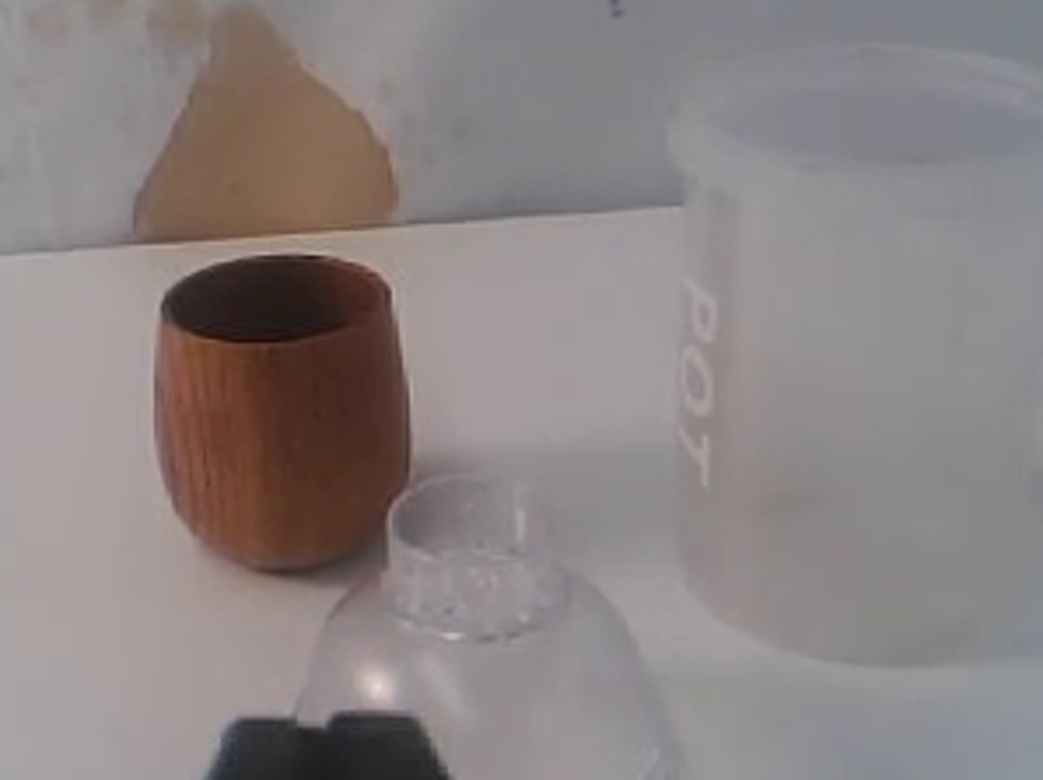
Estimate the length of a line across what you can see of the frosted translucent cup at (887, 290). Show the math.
Physical span: about 16.0 cm
Endpoints: (887, 47), (887, 662)
Span in pixels = 662 - 47 = 615 px
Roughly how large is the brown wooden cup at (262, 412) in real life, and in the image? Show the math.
Physical span: about 7.2 cm
Endpoints: (155, 412), (407, 412)
Span in pixels = 407 - 155 = 252 px
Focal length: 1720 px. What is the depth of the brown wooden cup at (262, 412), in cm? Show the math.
Depth = focal length * physical span / span in pixels = 1720 * 7.2 / 252 = 49.1 cm
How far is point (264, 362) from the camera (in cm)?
46.5
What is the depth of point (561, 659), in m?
0.350
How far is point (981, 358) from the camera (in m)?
0.411
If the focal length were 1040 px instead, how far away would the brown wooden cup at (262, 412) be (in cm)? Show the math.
Depth = focal length * physical span / span in pixels = 1040 * 7.2 / 252 = 29.7 cm
